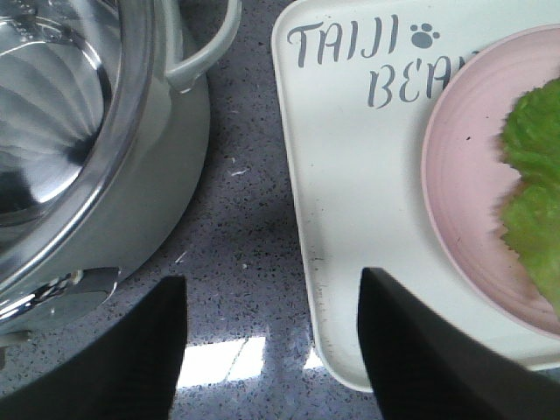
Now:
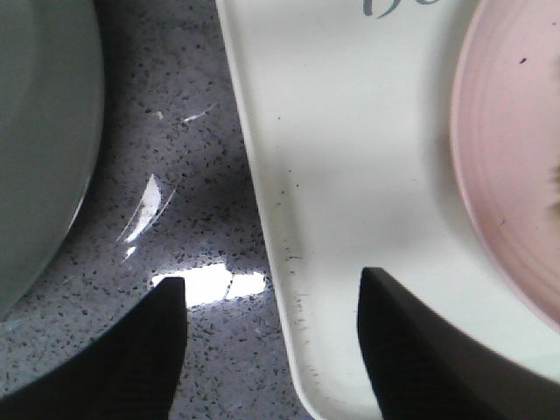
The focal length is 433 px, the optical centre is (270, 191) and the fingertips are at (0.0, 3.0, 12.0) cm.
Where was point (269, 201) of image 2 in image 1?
[303, 219]
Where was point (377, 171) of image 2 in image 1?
[375, 202]
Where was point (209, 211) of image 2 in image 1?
[261, 225]
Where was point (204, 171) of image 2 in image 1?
[259, 197]
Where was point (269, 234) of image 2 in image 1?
[303, 239]
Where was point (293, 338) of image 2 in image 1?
[316, 315]
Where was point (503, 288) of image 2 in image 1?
[463, 286]
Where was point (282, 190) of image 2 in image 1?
[311, 212]
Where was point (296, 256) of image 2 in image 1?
[320, 257]
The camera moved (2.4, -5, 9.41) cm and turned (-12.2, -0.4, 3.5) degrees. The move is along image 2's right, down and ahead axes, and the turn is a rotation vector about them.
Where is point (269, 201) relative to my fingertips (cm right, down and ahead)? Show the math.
Same point in image 1: (303, 219)
Lens distortion: small
With the camera's turn undone = (303, 219) rotated by (12.2, 0.4, -3.5) degrees = (305, 124)
Disparity in y = 124 - 201 = -77 px
Pixels from centre = 124 - 191 = -67 px
Depth = (focal length * move down - pixels from centre * move ahead) / disparity = (433 * (-5) - (-67) * 9.41) / (-77) = (-2165 - (-630.47)) / (-77) = -1534.53 / (-77) = 19.9 cm
Right of the camera = (x - centre x) * depth / focal length = (269 - 270) * 19.9 / 433 = 0.0 cm
Down from the camera = (y - centre y) * depth / focal length = (201 - 191) * 19.9 / 433 = 0.5 cm
From the fingertips = (right, down, depth) - fingertips = (0.0, 0.5, 19.9) - (0.0, 3.0, 12.0) = (0.0, -2.5, 7.9) cm
Would closing now pinch that exact spot? no
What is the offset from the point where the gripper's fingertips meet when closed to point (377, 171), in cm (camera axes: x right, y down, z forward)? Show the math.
Same point in image 1: (375, 202)
Lens distortion: small
With the camera's turn undone = (375, 202) rotated by (12.2, 0.4, -3.5) degrees = (378, 102)
Disparity in y = 102 - 171 = -69 px
Pixels from centre = 102 - 191 = -89 px
Depth = (focal length * move down - pixels from centre * move ahead) / disparity = (433 * (-5) - (-89) * 9.41) / (-69) = (-2165 - (-837.49)) / (-69) = -1327.51 / (-69) = 19.2 cm
Right of the camera = (x - centre x) * depth / focal length = (377 - 270) * 19.2 / 433 = 4.7 cm
Down from the camera = (y - centre y) * depth / focal length = (171 - 191) * 19.2 / 433 = -0.9 cm
From the fingertips = (right, down, depth) - fingertips = (4.7, -0.9, 19.2) - (0.0, 3.0, 12.0) = (4.7, -3.9, 7.2) cm
Would closing now pinch that exact spot? no
